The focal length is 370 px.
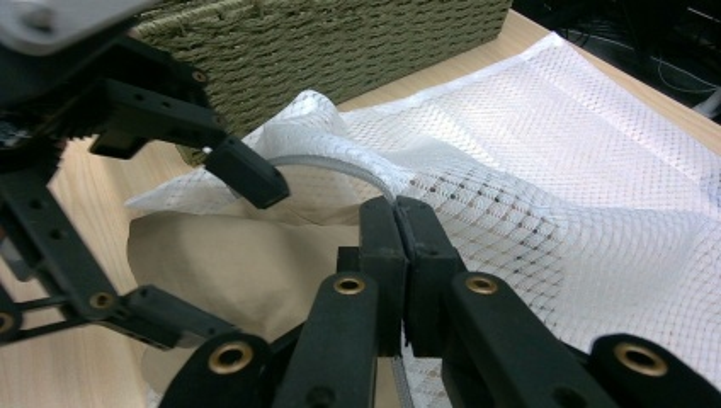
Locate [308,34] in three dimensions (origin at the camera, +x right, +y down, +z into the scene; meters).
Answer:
(-0.039, -0.130, 0.283)

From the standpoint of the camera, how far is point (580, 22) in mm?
1592

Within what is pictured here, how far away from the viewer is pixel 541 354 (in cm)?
5.4

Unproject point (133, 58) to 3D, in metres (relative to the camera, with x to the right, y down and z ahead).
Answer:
(-0.093, -0.060, 0.151)

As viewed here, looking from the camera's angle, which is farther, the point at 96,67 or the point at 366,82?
the point at 366,82

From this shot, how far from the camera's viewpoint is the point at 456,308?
0.224 ft

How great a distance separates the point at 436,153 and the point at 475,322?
26.0 cm

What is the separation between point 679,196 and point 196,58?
38.6 centimetres

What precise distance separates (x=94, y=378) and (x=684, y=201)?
43.8 centimetres

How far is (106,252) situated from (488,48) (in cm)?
42.5

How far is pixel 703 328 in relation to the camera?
224 mm

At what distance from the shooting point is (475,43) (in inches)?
16.48

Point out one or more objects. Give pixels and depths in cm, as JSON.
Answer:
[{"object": "cloth", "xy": [196, 247], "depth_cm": 17.6}]

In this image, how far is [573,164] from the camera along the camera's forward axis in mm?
318

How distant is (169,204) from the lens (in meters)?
0.266

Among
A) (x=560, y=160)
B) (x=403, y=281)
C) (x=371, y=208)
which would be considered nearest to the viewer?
(x=403, y=281)

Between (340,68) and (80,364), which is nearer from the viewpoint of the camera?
(80,364)

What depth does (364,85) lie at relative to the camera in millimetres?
360
